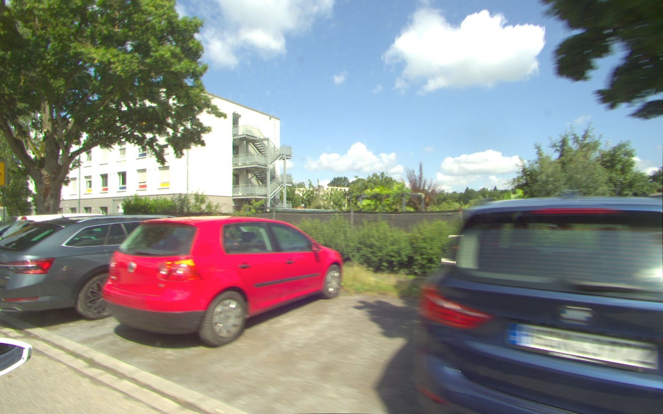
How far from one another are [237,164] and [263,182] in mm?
3861

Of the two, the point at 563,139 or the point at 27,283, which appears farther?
the point at 563,139

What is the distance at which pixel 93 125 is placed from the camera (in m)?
8.68

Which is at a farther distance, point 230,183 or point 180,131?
point 230,183

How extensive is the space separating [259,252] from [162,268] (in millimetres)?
1413

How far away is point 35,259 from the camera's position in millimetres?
4398

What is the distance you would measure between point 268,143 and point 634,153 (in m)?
26.7

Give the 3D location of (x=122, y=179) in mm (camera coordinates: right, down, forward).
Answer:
(-20560, -3208, 33283)

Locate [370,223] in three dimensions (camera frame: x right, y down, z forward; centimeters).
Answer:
(112, 29, 988)

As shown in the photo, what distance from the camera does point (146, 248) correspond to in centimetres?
452

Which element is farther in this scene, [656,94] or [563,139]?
[563,139]

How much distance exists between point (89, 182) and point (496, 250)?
1745 inches

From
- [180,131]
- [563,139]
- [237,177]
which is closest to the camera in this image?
[180,131]

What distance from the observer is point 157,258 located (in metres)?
3.71

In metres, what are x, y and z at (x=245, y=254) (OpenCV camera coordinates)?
(-1.10, 0.51, 4.32)

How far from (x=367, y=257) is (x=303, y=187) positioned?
39402 millimetres

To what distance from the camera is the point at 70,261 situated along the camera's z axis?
4.69 m

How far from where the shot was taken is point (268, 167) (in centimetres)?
3274

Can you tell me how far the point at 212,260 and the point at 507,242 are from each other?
310 cm

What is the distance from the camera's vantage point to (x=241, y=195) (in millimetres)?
32566

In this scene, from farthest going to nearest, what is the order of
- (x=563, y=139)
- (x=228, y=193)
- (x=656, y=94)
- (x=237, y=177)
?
1. (x=237, y=177)
2. (x=228, y=193)
3. (x=563, y=139)
4. (x=656, y=94)

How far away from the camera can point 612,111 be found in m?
4.07

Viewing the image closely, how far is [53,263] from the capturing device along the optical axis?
14.9 feet
